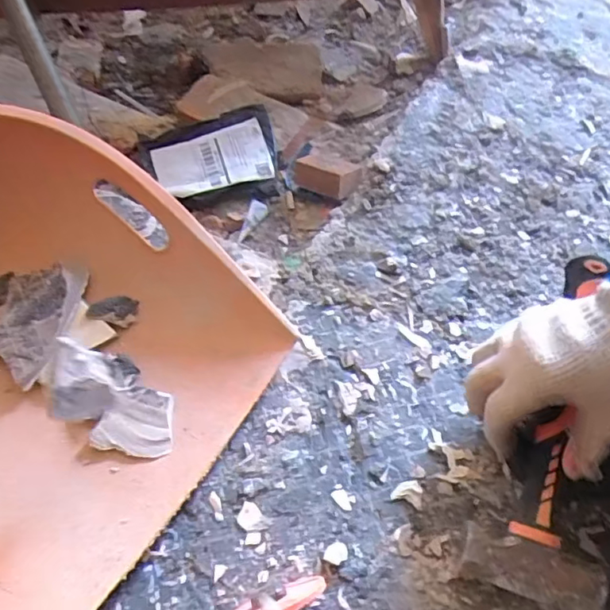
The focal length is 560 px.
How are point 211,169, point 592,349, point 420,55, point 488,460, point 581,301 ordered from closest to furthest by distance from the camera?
point 592,349 < point 581,301 < point 488,460 < point 211,169 < point 420,55

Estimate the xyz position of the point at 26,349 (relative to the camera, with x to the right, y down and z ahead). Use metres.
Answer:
(-0.253, 0.040, 0.514)

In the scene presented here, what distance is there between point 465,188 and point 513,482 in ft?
1.140

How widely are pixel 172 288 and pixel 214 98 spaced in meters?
0.367

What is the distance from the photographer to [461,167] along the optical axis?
0.689 meters

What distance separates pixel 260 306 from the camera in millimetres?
527

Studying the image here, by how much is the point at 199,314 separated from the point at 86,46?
2.066 ft

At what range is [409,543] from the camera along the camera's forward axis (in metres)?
0.455

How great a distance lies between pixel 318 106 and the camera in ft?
2.794

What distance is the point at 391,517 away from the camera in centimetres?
46.7

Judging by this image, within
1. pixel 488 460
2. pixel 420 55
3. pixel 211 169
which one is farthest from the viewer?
pixel 420 55

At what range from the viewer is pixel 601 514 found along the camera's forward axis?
475 millimetres

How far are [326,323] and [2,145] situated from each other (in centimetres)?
34.5

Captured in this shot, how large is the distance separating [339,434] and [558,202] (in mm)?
387

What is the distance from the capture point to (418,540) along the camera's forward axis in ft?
1.497

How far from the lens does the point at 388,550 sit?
45.3cm

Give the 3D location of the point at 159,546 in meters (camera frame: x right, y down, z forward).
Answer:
(-0.117, 0.194, 0.454)

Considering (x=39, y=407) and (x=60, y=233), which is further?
(x=60, y=233)

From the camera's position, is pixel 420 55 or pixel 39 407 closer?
pixel 39 407

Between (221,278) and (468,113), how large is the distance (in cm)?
41.8

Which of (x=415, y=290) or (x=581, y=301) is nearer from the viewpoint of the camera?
(x=581, y=301)

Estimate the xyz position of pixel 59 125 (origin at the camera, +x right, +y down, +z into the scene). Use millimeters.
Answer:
(-227, -166, 524)

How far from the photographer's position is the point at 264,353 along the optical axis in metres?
0.528
